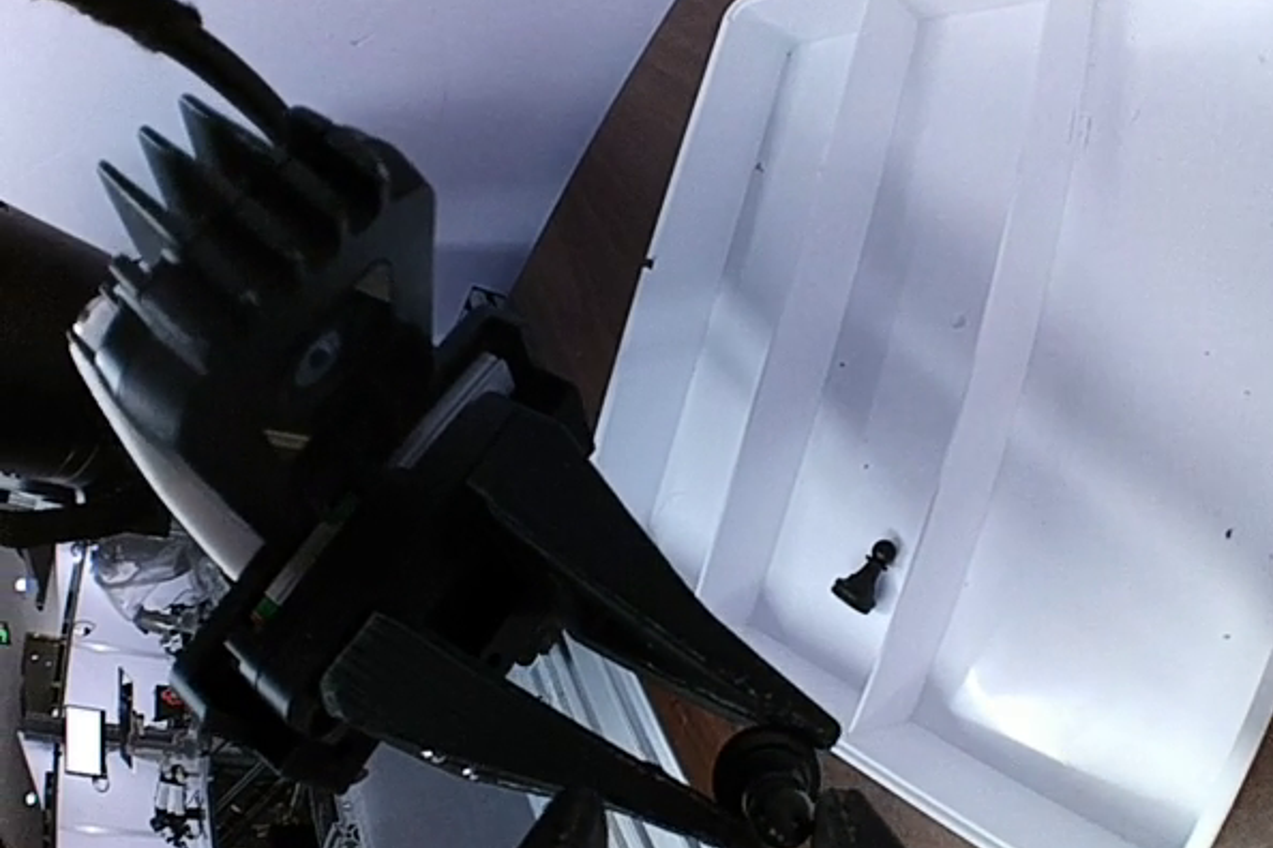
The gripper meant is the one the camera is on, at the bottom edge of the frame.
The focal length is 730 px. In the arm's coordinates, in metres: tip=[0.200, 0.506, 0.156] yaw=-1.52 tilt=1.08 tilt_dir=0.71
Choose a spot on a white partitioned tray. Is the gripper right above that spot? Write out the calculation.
White partitioned tray: at (1008, 298)
Where the gripper would land: (817, 806)
Offset right in the image ≈ 0.010 m
Offset up in the image ≈ 0.122 m
Image right, in the arm's axes = (cos(yaw), sin(yaw)) = (cos(-1.52), sin(-1.52)) = (0.051, -0.999)
Image up, in the arm's axes = (-sin(yaw), cos(yaw)) = (0.999, 0.051)
Move = offset right × image right + offset up × image up = 0.010 × (0.051, -0.999) + 0.122 × (0.999, 0.051) = (0.122, -0.004) m
New position = tip + move = (0.200, 0.506) + (0.122, -0.004) = (0.322, 0.502) m
Distance to move = √(0.122² + (-0.004)²) = 0.122 m
Lined up (within 0.02 m)? 0.122 ≥ 0.02, so no
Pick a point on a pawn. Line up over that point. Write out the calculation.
Pawn: at (854, 592)
Where the gripper would land: (817, 806)
Offset right in the image ≈ -0.064 m, ignoring height (the point only appears right of the landing spot because of the viewpoint)
Offset up in the image ≈ 0.051 m
Image right, in the arm's axes = (cos(yaw), sin(yaw)) = (cos(-1.52), sin(-1.52)) = (0.051, -0.999)
Image up, in the arm's axes = (-sin(yaw), cos(yaw)) = (0.999, 0.051)
Move = offset right × image right + offset up × image up = -0.064 × (0.051, -0.999) + 0.051 × (0.999, 0.051) = (0.048, 0.067) m
New position = tip + move = (0.200, 0.506) + (0.048, 0.067) = (0.248, 0.573) m
Distance to move = √(0.048² + 0.067²) = 0.082 m
Already lined up (within 0.02 m)? 0.082 ≥ 0.02, so no
